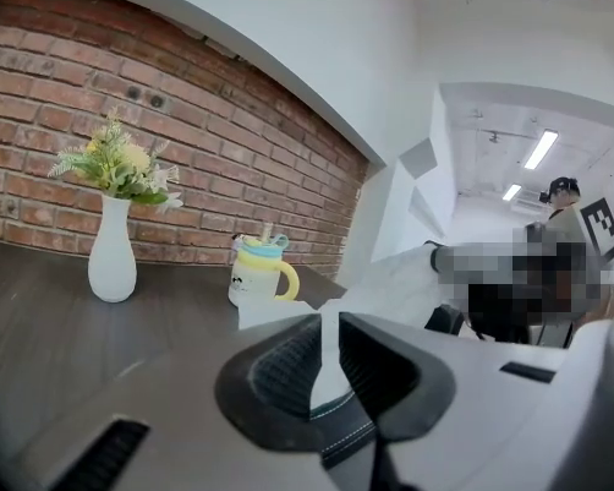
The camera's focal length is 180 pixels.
the surface at x=181, y=309 depth value (cm)	36.3
farther target (the surface at x=275, y=240, the surface at x=477, y=325)	surface at x=275, y=240
the surface at x=338, y=120 observed depth (cm)	65.3
